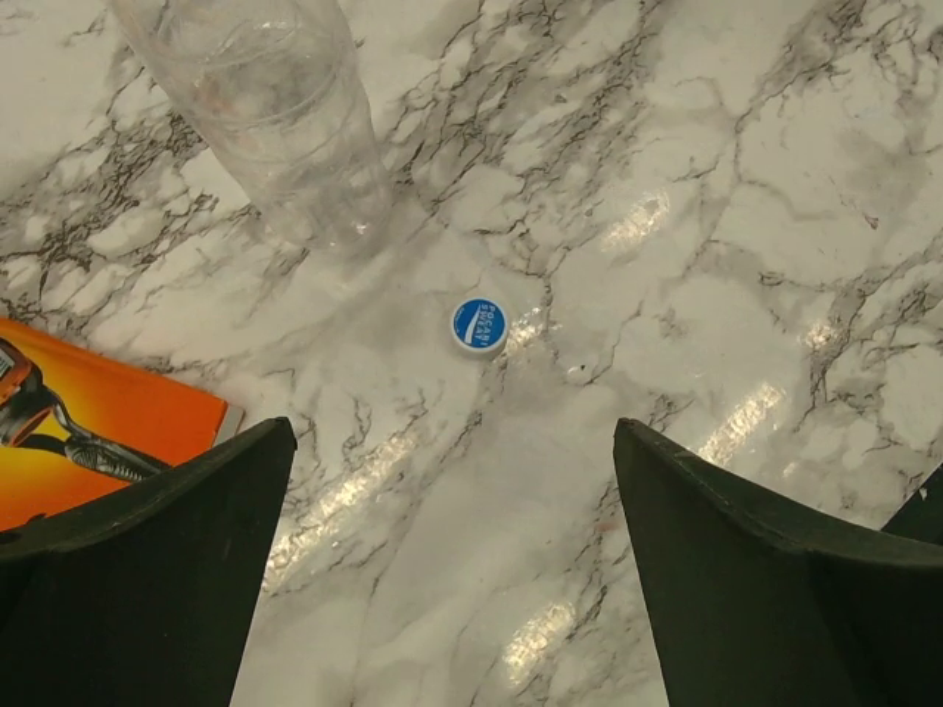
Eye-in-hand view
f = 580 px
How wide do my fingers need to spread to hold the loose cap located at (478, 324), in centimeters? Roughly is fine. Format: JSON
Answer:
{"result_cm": 3}
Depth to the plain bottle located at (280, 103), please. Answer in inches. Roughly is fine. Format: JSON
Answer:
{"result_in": 7}
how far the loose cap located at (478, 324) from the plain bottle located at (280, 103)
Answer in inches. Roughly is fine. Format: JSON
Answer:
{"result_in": 5}
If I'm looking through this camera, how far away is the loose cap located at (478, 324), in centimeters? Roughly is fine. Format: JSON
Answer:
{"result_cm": 28}
